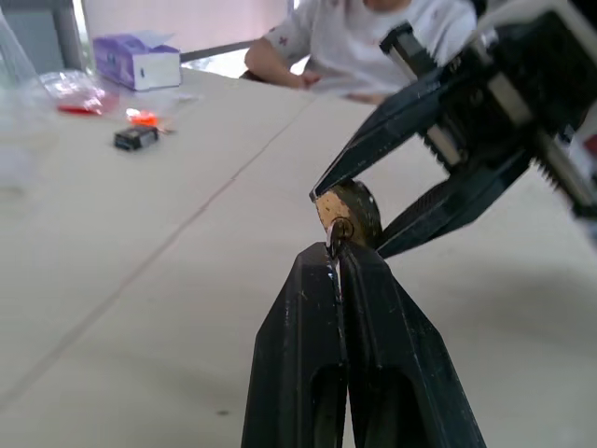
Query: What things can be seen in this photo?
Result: A pale table with two dark robot grippers, a small tan and dark object between them, a purple and white box, a small black item, an orange item, some clear plastic and a person in a white top.
Query: The spot at pixel x=558, y=25 nearer to the lens than the spot at pixel x=130, y=46?
Result: yep
Query: Tell me the distance between the camera and the spot at pixel x=384, y=281. (in centimeters) Digits only.
Result: 7.3
Query: From where the camera sits, does the spot at pixel x=478, y=132 lie nearer than the point at x=340, y=231?
Result: nope
Query: Which one is closer to the lens, the spot at pixel x=346, y=41 or the spot at pixel x=576, y=121, in this image?
Result: spot at pixel x=576, y=121
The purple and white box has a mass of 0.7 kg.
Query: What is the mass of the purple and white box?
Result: 0.7 kg
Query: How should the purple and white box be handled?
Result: Grip it gently to avoid crushing it.
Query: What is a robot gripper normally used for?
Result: It is used for grasping, holding and moving objects.
